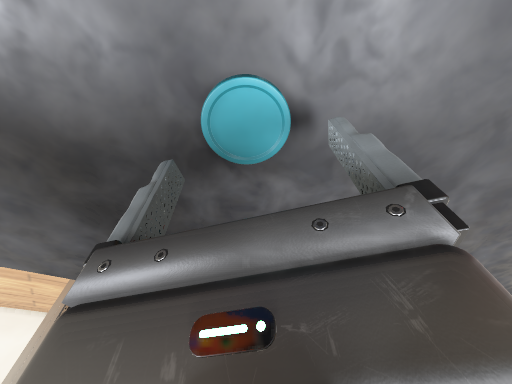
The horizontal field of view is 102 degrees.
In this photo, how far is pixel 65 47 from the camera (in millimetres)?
132

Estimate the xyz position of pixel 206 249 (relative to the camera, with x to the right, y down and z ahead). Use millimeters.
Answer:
(-15, 18, 63)

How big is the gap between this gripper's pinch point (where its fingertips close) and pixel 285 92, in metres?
0.053

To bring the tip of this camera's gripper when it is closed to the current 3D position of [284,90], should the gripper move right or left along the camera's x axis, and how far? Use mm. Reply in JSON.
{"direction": "right", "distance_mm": 25}

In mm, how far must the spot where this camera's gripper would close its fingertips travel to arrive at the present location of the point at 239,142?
27

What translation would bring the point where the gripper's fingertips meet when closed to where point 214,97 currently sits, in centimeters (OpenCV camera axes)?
(-2.5, -3.8, -0.3)

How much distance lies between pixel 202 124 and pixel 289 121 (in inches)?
2.65

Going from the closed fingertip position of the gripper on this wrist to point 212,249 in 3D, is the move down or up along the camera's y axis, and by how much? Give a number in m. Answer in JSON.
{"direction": "down", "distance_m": 0.046}

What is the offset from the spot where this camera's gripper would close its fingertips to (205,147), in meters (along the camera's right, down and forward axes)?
(-0.040, -0.010, 0.032)

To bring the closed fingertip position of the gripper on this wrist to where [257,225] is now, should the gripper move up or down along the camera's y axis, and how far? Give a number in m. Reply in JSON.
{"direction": "down", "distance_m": 0.039}

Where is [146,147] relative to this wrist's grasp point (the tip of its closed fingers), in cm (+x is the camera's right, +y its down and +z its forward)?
(-9.1, -1.0, 3.0)

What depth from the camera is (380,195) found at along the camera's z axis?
6.2 centimetres

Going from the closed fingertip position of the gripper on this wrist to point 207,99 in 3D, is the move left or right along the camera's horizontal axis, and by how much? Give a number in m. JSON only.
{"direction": "left", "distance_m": 0.030}

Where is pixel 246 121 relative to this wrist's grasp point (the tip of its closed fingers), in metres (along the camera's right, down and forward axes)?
(-0.003, -0.026, 0.011)

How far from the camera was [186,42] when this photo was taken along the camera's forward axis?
0.133 meters

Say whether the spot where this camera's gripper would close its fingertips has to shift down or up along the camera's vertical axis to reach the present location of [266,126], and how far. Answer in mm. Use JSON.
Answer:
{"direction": "up", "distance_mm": 23}

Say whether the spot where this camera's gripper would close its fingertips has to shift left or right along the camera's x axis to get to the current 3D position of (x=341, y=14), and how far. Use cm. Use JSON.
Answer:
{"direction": "right", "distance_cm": 5.7}

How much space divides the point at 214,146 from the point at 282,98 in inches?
2.57

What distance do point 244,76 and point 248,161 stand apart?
0.067m

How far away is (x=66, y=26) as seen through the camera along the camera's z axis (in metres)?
0.125
